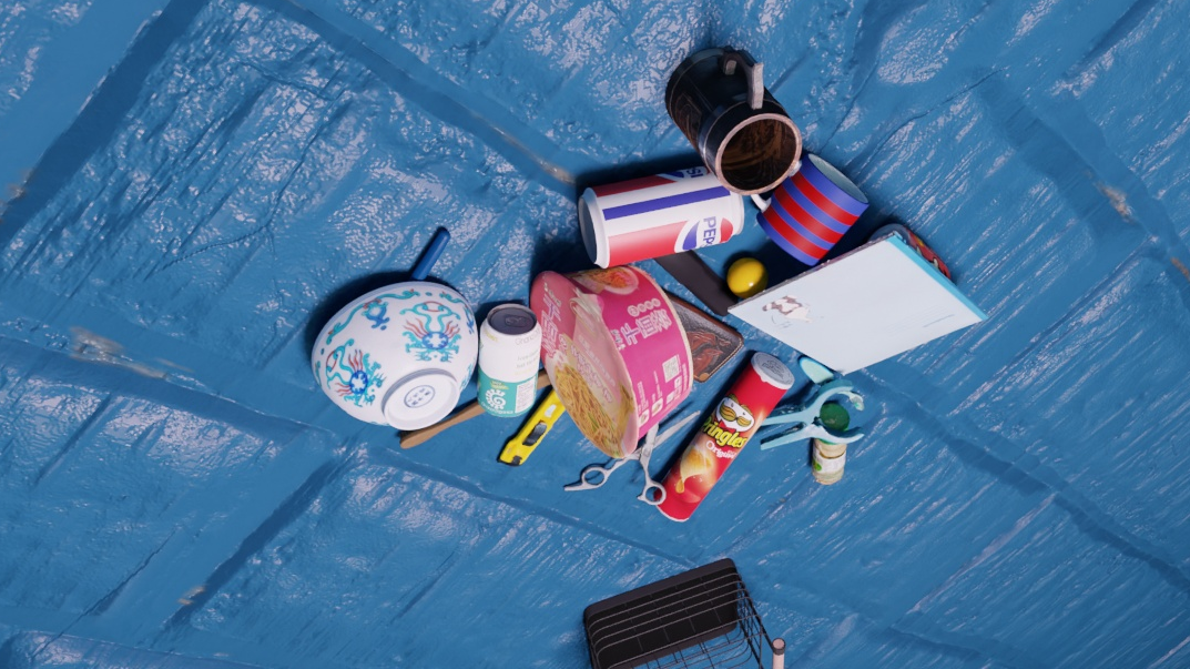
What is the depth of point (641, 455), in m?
1.097
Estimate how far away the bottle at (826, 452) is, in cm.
121.2
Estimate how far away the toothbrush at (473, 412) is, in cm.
98.8
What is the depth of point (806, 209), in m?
0.904
